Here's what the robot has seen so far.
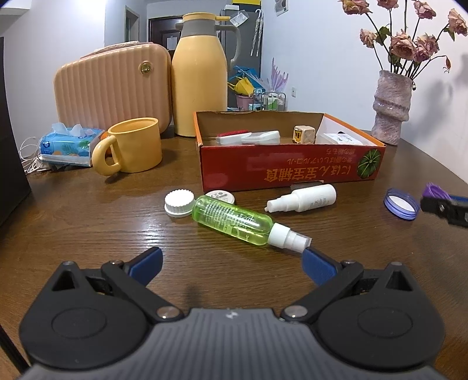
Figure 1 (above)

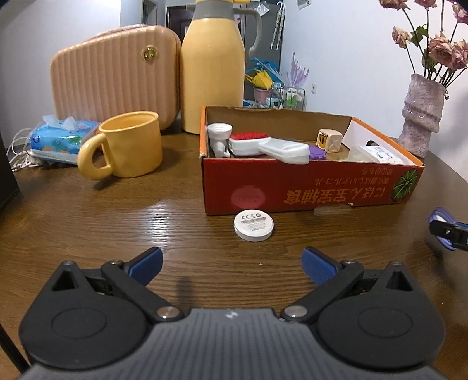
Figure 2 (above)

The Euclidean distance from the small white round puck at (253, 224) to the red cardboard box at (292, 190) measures 5.7 cm.
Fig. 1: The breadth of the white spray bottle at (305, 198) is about 2.9 cm.
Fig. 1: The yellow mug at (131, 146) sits 33.2 cm from the camera.
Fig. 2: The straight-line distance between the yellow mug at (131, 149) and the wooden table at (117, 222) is 11.0 cm.
